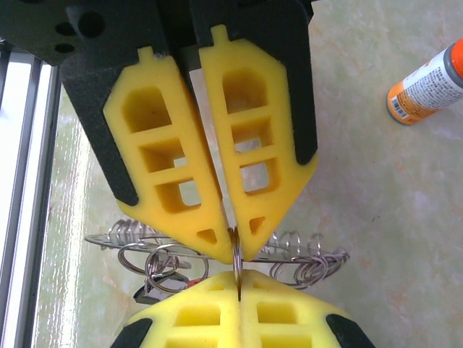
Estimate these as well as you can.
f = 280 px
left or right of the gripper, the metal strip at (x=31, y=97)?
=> left
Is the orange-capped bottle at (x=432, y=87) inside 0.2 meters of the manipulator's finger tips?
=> no
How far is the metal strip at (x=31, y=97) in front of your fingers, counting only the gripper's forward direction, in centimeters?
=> about 21.2 centimeters
